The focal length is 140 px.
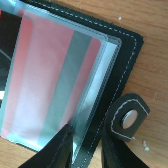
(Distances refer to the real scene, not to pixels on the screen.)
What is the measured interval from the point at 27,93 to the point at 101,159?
0.238 feet

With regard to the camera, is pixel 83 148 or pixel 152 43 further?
pixel 83 148

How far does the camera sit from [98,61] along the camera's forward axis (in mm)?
83

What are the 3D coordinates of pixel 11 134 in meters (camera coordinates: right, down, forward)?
(-0.054, 0.038, 0.104)

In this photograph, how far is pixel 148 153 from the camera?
3.74 inches

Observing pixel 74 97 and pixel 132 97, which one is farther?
pixel 74 97

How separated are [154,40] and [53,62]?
0.204 ft

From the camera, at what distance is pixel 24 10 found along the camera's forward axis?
0.271 feet

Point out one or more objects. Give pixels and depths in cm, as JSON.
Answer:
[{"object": "black stitched folding card holder", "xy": [124, 52], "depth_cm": 8.2}]

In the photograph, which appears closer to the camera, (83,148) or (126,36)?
(126,36)

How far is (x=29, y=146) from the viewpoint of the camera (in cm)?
10.7

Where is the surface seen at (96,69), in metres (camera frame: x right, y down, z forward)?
(0.008, -0.009, 0.084)

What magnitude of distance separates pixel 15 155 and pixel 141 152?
10.0 cm

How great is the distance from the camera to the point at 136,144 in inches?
3.74

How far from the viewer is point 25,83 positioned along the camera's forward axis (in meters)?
0.091

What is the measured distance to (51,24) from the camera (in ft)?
0.269

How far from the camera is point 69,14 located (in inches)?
3.23

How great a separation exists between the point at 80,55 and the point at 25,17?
4.0 cm
